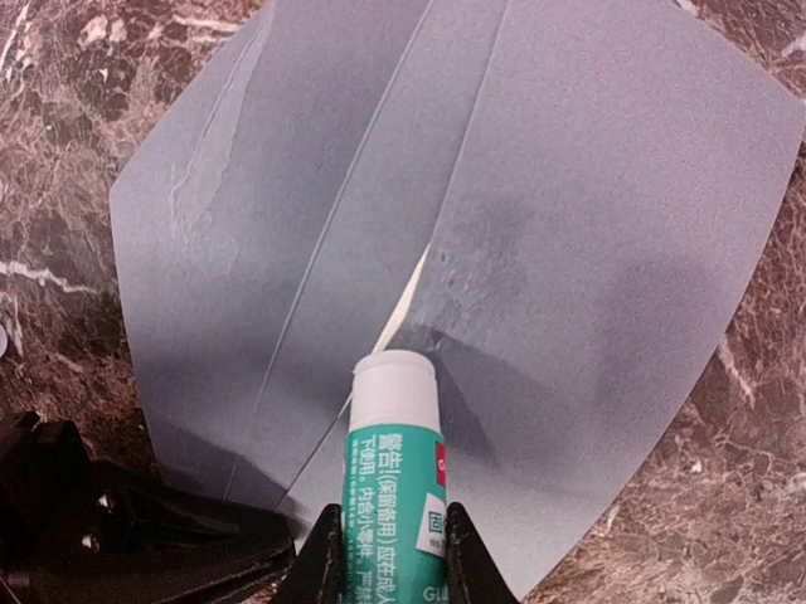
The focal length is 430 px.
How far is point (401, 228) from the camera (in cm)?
10.7
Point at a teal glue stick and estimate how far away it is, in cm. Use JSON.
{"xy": [396, 446], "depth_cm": 8.7}
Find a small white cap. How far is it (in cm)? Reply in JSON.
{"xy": [396, 380], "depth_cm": 9.7}
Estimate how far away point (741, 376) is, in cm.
9.8
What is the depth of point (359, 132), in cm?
10.4
